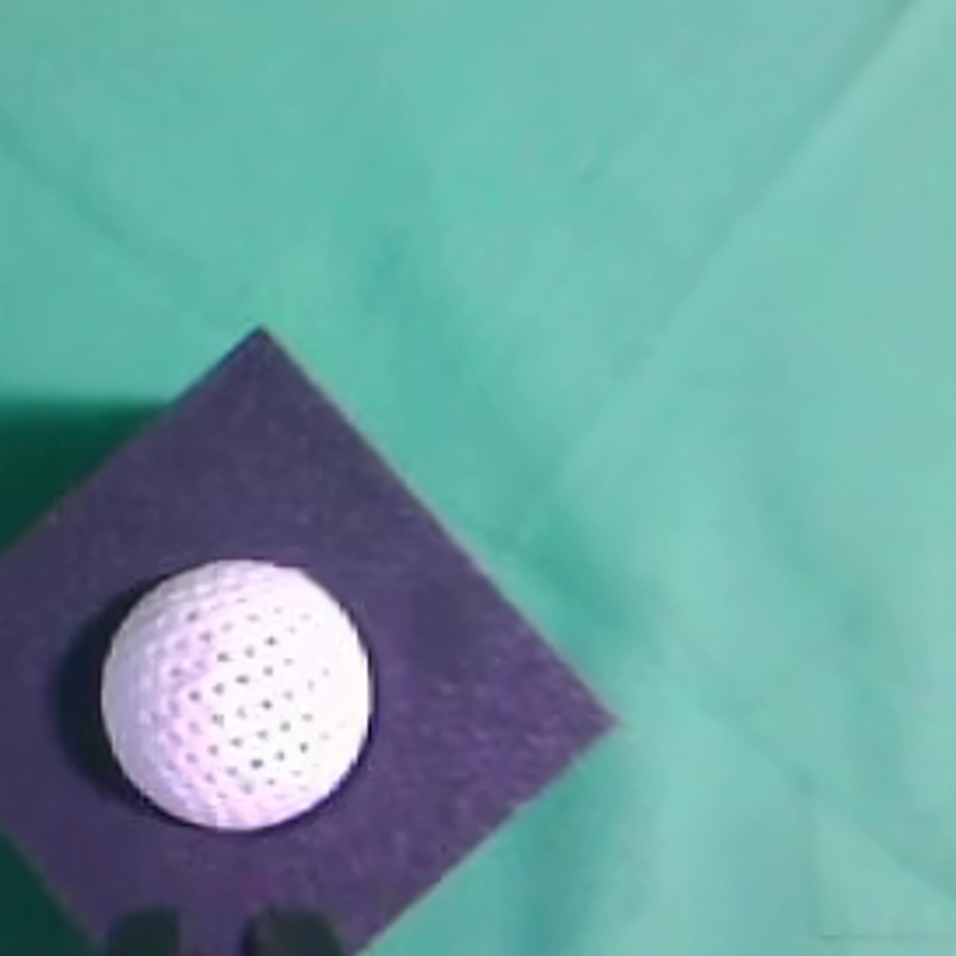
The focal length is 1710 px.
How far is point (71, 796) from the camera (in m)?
0.268
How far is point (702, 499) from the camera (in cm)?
34.8
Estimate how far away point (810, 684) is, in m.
0.344
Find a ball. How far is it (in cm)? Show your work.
Location: (236, 695)
Edge pixels: (103, 696), (372, 696)
Span in the image = 372 - 103 = 269 px
Actual span ≈ 4.1 cm
Depth = focal length * actual span / span in the image = 1710 * 4.1 / 269 = 26.1 cm
